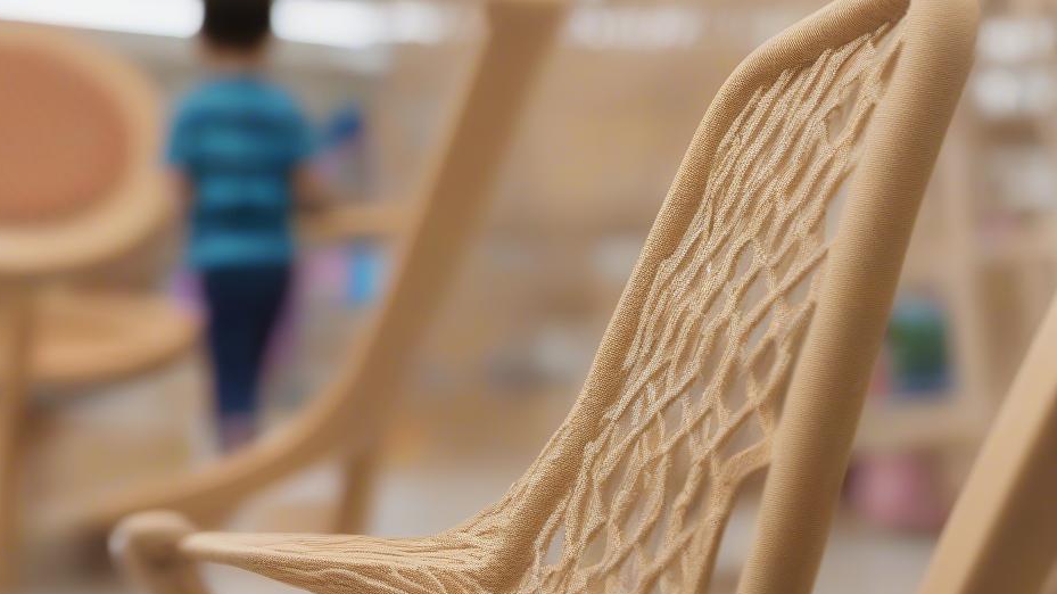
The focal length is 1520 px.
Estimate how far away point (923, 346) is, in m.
2.635
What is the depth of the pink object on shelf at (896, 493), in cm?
279.5
